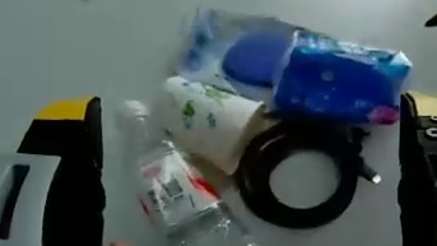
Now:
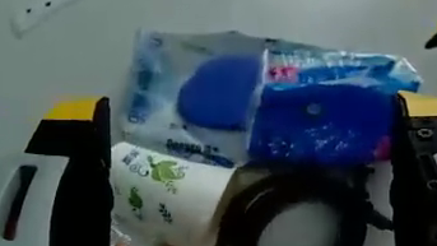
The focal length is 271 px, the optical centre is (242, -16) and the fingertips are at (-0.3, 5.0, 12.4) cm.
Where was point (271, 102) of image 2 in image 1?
[297, 62]
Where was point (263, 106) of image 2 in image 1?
[289, 66]
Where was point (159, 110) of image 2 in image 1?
[208, 64]
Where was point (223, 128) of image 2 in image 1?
[255, 83]
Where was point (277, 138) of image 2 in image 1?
[297, 92]
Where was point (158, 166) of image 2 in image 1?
[209, 90]
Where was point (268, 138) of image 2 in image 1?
[290, 92]
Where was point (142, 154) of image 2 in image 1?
[196, 83]
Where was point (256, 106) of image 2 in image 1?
[284, 67]
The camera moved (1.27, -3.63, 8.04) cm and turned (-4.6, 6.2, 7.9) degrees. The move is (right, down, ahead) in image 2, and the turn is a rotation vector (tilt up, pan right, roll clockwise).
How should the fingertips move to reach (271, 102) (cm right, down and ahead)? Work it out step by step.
Match in image 1: (297, 62)
Lens distortion: large, but it mostly cancels out here
Without the rotation = (297, 62) rotated by (4.6, -6.2, -7.9) degrees = (275, 32)
Shift in y = 32 − 102 = -70 px
Pixels from centre = 32 − (-16) = 48 px
Depth = (focal length × move down − pixels from centre × move ahead) / shift = (271 × (-3.63) − 48 × 8.04) / (-70) = (-983.73 − 385.92) / (-70) = -1369.65 / (-70) = 19.6 cm
Right of the camera ≈ 2.2 cm
Down from the camera ≈ 9.2 cm
From the fingertips = (right, down, depth) − fingertips = (2.2, 9.2, 19.6) − (-0.3, 5.0, 12.4) = (2.5, 4.2, 7.2) cm
Would closing now pinch that exact spot? no
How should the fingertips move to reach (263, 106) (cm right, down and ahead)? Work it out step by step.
Match in image 1: (289, 66)
Lens distortion: too large to triangulate
Estimated depth ≈ 18.8 cm
Right of the camera ≈ 1.5 cm
Down from the camera ≈ 9.1 cm
From the fingertips = (right, down, depth) − fingertips = (1.5, 9.1, 18.8) − (-0.3, 5.0, 12.4) = (1.8, 4.1, 6.4) cm
Would closing now pinch that exact spot? no
